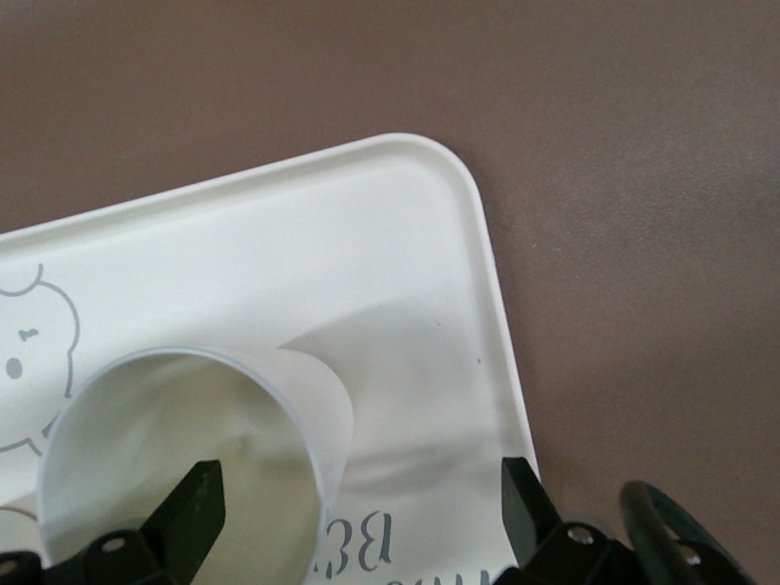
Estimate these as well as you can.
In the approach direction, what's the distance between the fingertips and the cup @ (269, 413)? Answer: roughly 3.4cm
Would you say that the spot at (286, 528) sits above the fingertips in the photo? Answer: no
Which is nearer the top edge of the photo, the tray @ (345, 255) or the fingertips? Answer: the tray @ (345, 255)
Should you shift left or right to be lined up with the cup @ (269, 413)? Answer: left
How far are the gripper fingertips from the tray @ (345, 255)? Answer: roughly 8.3cm
